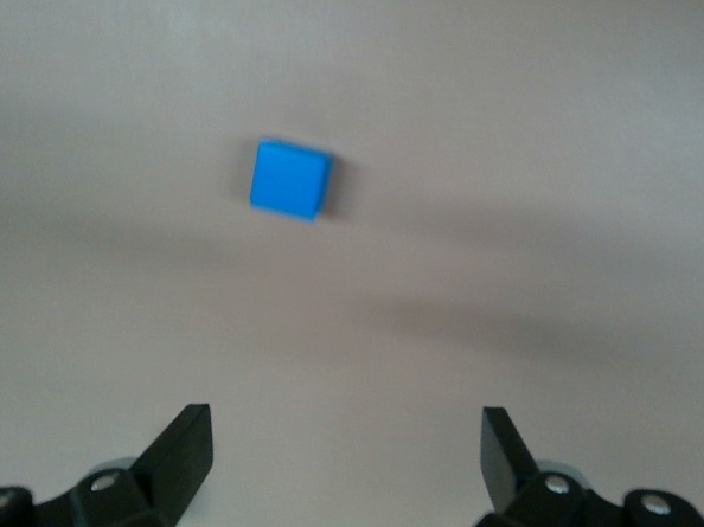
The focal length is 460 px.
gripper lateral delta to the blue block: left by 5.4 centimetres
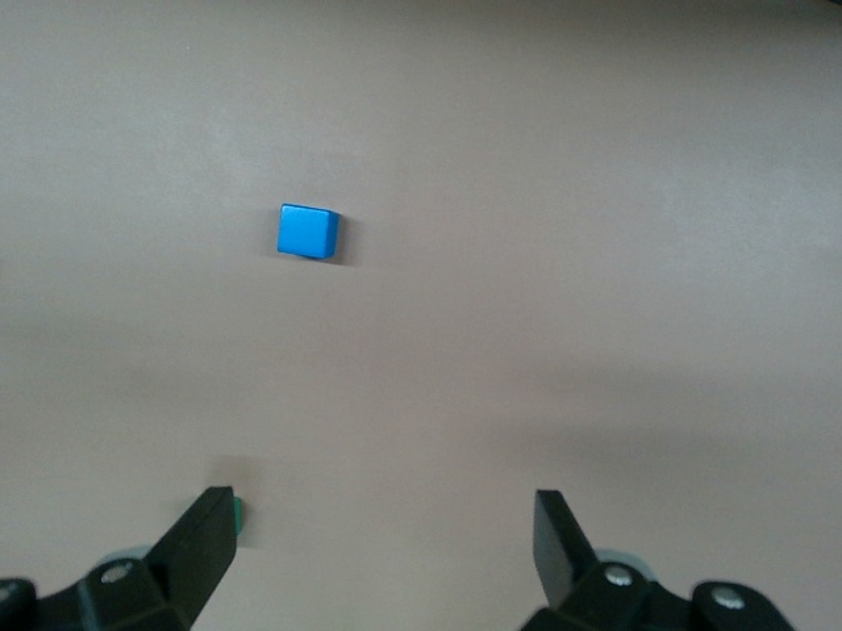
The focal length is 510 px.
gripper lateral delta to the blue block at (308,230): left by 10.4 centimetres
